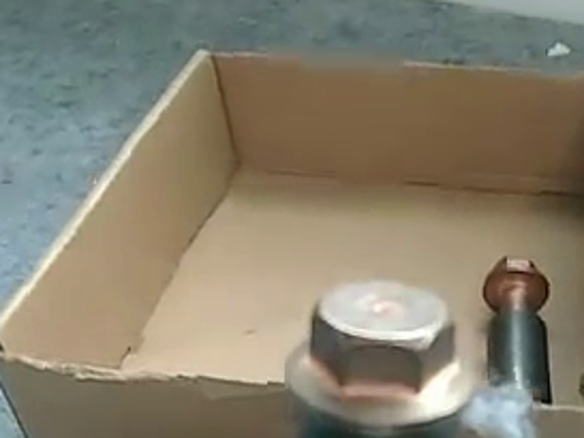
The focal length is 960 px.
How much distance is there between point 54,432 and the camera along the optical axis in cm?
25.7

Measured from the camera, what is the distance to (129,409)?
24.0cm

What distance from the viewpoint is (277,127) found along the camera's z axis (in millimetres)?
366

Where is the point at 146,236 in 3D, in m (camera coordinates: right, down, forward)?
(-0.046, 0.006, 0.319)

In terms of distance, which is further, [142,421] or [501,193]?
[501,193]

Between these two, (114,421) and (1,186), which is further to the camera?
(1,186)

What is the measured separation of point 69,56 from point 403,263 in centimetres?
23.5

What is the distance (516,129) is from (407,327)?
253 mm

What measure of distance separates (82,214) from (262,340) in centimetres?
6.7

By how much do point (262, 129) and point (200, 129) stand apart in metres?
0.03

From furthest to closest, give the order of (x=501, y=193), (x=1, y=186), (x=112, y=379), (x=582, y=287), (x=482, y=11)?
(x=482, y=11), (x=1, y=186), (x=501, y=193), (x=582, y=287), (x=112, y=379)

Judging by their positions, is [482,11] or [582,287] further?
[482,11]

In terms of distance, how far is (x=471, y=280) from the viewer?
0.32 meters

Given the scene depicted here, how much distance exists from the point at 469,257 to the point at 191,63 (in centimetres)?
11.8

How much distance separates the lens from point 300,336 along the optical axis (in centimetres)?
30.7

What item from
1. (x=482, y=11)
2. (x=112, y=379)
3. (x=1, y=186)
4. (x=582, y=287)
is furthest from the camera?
(x=482, y=11)

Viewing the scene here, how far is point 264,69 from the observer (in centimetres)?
35.3

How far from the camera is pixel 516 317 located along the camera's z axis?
0.28 meters

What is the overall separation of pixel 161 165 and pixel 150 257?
30 millimetres

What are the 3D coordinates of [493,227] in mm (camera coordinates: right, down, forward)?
(71, 3, 339)

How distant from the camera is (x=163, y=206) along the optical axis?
328 millimetres

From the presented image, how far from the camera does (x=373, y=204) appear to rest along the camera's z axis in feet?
1.18

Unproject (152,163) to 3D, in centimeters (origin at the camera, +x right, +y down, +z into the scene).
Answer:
(-4.4, -1.7, 32.0)
